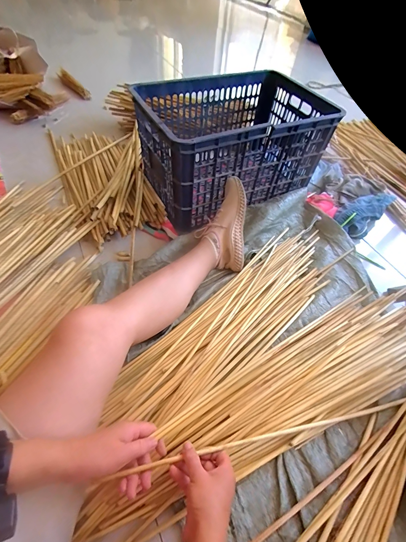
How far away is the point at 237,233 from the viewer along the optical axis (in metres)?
0.667

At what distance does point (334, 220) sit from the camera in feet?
2.526

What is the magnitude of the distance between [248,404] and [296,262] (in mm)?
383

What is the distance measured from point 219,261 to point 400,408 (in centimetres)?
48.0

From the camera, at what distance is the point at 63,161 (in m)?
0.971

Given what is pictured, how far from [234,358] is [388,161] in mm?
1075

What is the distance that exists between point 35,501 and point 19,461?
0.224 ft

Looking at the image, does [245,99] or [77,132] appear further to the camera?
[77,132]

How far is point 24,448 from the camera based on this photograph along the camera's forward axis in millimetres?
317

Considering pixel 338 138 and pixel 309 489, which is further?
pixel 338 138

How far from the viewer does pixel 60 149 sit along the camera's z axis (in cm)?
97.2

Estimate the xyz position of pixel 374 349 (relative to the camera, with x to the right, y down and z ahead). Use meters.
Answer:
(0.360, 0.165, 0.554)

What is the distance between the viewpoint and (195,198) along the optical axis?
683 mm

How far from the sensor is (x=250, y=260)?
2.310 feet

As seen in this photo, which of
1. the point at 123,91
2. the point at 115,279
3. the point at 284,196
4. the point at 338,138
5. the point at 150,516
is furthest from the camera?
the point at 338,138

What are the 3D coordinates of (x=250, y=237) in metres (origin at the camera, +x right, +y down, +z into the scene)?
(0.133, -0.094, 0.741)

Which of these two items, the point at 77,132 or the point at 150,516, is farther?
the point at 77,132

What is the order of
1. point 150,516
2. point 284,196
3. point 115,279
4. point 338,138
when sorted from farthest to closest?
point 338,138
point 284,196
point 115,279
point 150,516

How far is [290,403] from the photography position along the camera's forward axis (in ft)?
1.599

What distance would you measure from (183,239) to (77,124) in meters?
0.958

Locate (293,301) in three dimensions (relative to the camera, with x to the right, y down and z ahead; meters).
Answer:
(0.209, 0.070, 0.607)

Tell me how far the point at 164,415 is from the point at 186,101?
0.842 metres

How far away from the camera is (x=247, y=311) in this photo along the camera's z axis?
589 millimetres
